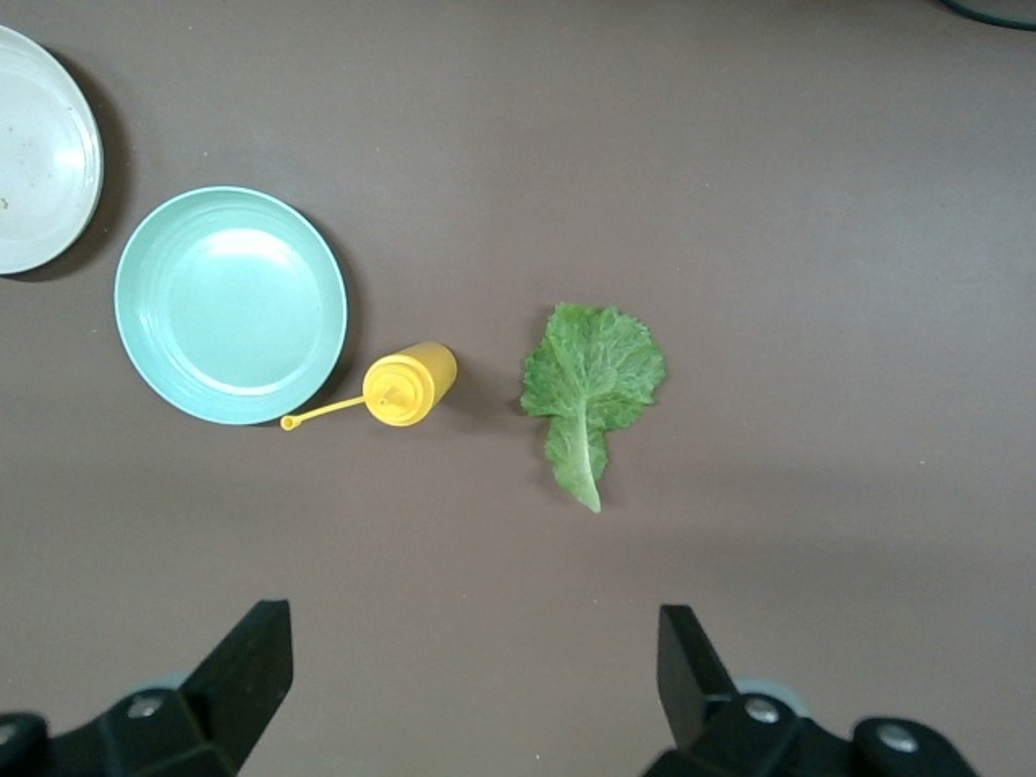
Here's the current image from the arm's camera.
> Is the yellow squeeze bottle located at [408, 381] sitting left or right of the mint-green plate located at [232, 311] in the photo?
Right.
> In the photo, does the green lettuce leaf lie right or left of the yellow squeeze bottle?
Right.
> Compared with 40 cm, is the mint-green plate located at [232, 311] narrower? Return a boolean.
True
